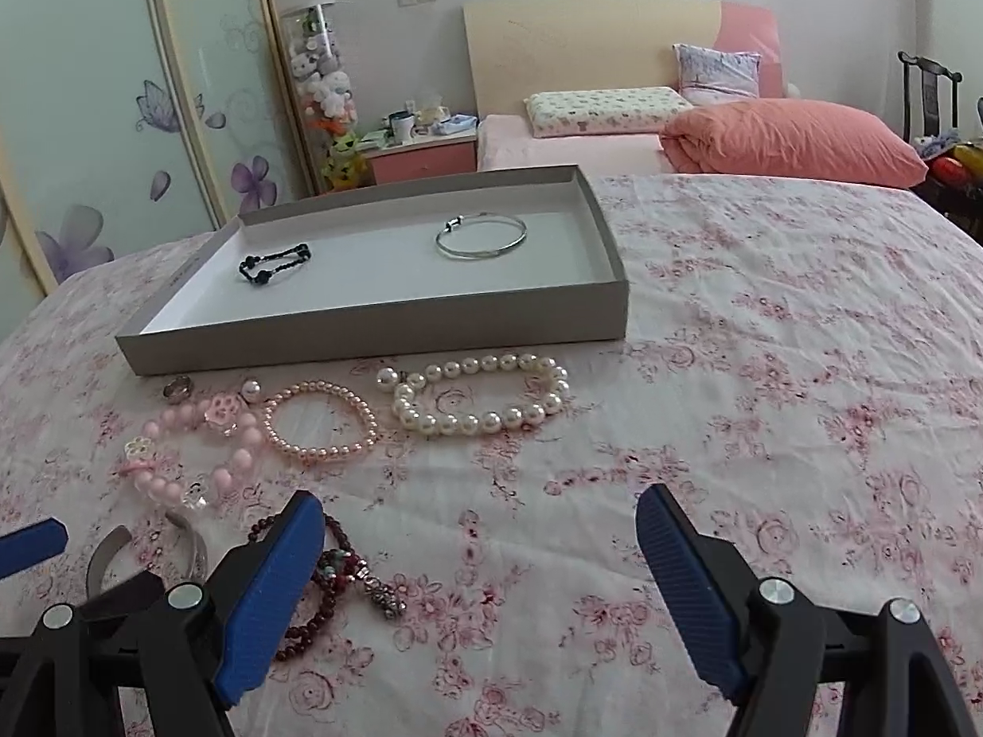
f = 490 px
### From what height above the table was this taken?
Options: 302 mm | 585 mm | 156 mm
156 mm

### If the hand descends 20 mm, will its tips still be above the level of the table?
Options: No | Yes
Yes

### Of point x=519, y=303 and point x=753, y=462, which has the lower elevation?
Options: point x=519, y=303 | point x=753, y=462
point x=753, y=462

